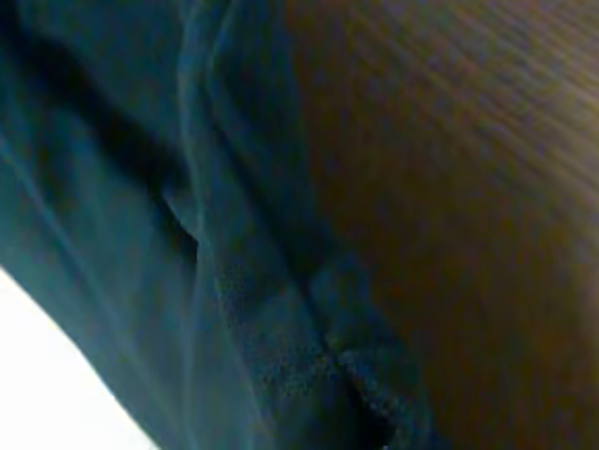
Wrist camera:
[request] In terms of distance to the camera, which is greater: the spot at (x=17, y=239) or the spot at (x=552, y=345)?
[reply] spot at (x=17, y=239)
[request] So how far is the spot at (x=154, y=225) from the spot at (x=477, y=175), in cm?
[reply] 13.0
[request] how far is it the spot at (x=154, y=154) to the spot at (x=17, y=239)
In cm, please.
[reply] 8.6
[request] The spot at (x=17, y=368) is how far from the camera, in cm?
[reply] 34.3
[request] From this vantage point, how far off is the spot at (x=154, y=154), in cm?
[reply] 28.3
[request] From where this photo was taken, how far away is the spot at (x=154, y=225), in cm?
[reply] 27.1
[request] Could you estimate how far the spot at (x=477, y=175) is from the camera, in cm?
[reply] 21.2
